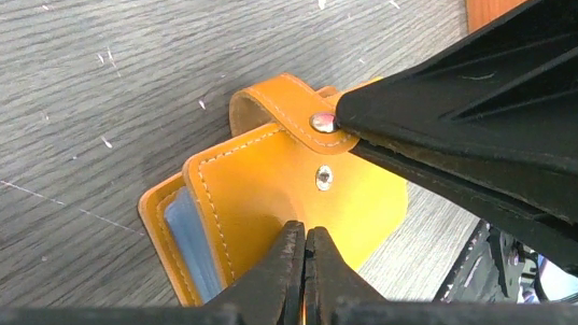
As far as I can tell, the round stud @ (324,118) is 14 cm from the camera.
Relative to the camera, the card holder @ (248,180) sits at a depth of 13 cm.
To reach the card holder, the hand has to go left.
